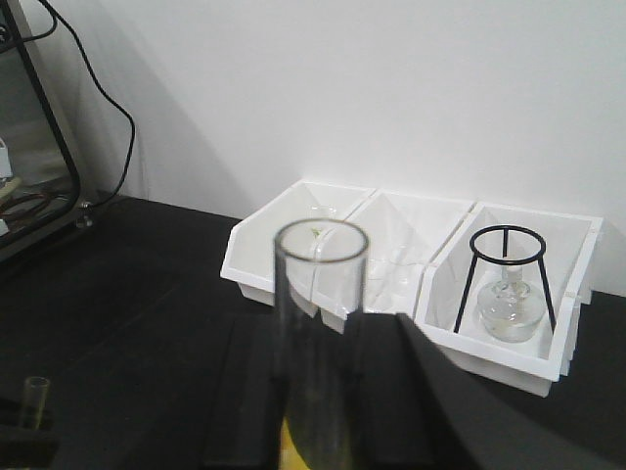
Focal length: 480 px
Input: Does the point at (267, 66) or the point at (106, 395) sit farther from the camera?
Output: The point at (267, 66).
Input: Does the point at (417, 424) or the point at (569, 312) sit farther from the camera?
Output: The point at (569, 312).
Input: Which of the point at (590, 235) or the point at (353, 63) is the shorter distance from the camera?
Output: The point at (590, 235).
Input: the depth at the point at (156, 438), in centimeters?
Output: 7.6 cm.
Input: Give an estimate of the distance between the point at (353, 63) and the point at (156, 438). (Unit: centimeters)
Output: 68.7 cm.
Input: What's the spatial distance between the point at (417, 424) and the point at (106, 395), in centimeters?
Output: 66.0 cm.
